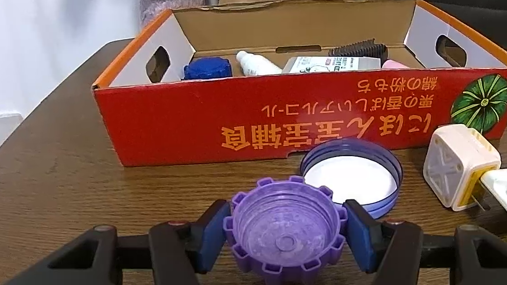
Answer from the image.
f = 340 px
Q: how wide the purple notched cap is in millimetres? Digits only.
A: 47
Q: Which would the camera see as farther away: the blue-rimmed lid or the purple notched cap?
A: blue-rimmed lid
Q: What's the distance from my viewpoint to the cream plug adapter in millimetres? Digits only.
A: 177
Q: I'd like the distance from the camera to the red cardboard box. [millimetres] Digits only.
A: 224
